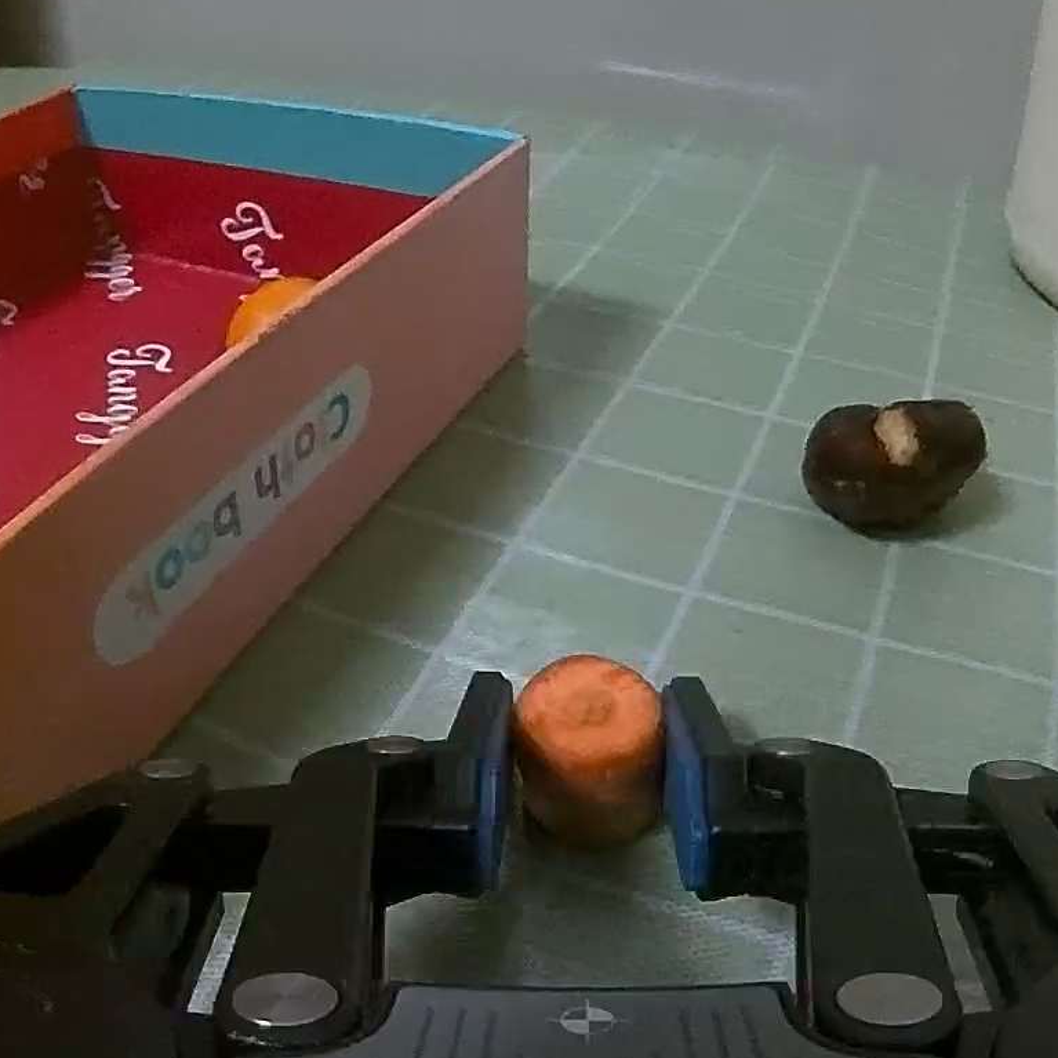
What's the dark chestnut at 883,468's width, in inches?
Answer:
1.5 inches.
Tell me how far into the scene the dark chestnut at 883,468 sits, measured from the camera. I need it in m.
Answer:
0.199 metres.
